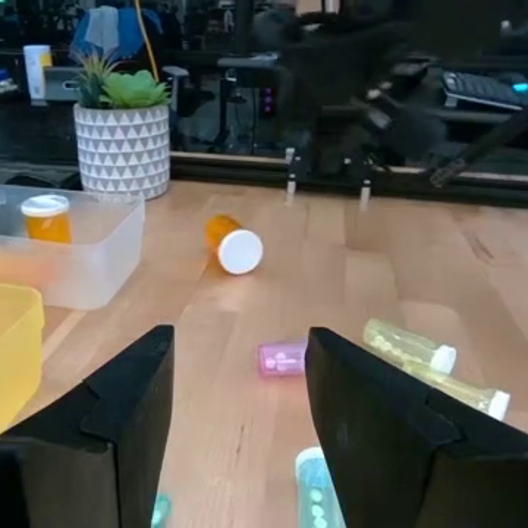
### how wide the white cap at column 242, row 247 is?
45 millimeters

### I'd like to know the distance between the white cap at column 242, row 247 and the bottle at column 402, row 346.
176 millimeters

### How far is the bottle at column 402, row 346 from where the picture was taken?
358 millimeters

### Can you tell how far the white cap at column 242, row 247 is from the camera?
468 millimeters

